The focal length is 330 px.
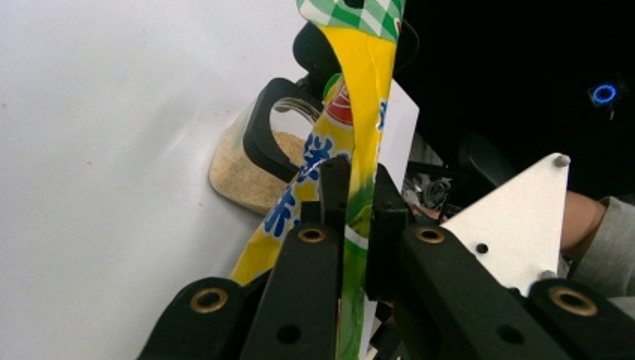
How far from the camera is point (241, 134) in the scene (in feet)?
0.744

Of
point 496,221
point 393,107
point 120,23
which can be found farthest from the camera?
point 393,107

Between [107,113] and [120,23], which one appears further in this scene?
[120,23]

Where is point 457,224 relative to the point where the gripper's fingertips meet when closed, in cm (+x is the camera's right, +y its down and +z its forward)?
(4.9, 1.7, 2.5)

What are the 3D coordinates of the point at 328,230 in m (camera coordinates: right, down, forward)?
(0.003, 0.012, 0.077)

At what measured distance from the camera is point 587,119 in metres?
1.273

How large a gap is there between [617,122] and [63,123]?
5.557 ft

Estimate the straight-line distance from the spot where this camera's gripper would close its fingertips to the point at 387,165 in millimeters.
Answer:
325

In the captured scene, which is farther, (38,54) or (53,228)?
(38,54)

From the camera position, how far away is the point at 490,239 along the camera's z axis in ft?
0.443

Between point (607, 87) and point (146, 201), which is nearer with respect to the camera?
point (146, 201)

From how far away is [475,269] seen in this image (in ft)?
0.207

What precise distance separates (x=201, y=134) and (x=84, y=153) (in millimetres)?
85

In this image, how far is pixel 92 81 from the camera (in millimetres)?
235

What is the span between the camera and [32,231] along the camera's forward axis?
186 mm

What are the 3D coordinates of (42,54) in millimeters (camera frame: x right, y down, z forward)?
(-188, -86, 221)

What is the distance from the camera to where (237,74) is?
323mm

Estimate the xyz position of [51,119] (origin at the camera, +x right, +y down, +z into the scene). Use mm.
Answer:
(-174, -40, 211)

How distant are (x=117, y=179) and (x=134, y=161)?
1.8cm

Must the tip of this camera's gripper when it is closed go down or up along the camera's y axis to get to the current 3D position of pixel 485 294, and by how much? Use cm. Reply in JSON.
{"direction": "down", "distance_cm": 1.8}

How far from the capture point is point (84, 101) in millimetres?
227

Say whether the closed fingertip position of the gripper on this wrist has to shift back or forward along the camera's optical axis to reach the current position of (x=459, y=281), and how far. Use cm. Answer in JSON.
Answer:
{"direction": "back", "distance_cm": 5.2}

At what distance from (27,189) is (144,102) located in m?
0.098

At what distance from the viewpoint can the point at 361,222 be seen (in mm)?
82

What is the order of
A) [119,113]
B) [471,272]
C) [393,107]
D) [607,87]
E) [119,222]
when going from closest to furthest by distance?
[471,272] < [119,222] < [119,113] < [393,107] < [607,87]

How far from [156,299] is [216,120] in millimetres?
153

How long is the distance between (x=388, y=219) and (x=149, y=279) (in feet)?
0.638
